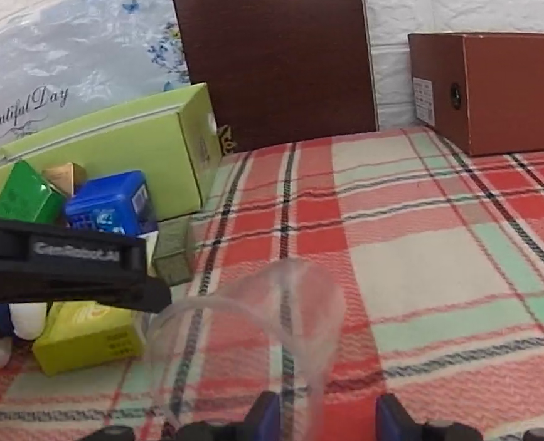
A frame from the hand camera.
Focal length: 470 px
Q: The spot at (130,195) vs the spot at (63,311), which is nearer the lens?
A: the spot at (63,311)
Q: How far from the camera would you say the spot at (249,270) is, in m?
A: 0.291m
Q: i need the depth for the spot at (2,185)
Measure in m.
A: 0.378m
